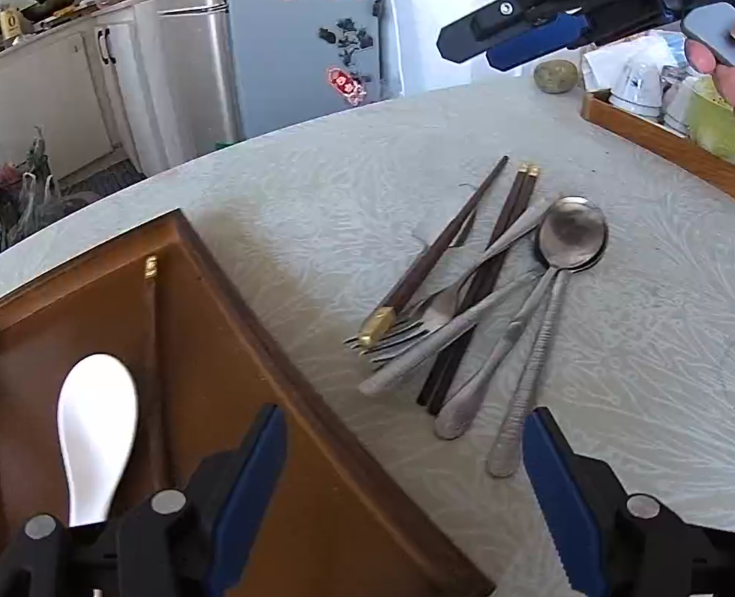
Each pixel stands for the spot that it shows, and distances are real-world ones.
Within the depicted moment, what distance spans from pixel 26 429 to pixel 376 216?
0.821 feet

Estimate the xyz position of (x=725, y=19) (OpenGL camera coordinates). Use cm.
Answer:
(13.9, 11.1, -11.4)

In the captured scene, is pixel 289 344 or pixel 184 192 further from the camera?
pixel 184 192

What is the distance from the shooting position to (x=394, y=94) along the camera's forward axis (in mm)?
1037

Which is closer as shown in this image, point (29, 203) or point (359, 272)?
point (359, 272)

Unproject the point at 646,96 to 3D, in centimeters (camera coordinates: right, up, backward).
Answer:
(29.8, 22.1, -39.8)

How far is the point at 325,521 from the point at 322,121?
0.400 meters

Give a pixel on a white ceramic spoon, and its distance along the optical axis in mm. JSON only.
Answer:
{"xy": [94, 428], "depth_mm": 162}

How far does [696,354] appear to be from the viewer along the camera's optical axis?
19.6 centimetres

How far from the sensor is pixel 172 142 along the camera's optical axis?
115.7 centimetres

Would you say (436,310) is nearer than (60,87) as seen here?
Yes

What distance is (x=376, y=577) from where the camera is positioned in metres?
0.135

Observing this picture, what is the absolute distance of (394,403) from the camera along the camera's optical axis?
0.196 metres

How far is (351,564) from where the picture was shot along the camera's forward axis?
139 mm

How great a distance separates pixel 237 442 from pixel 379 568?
7.7 cm

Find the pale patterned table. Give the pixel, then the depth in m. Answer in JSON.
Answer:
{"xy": [706, 398], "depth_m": 0.176}

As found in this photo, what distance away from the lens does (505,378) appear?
201 millimetres

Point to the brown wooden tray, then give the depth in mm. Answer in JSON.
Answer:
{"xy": [331, 518], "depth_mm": 152}

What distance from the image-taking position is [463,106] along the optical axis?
468mm
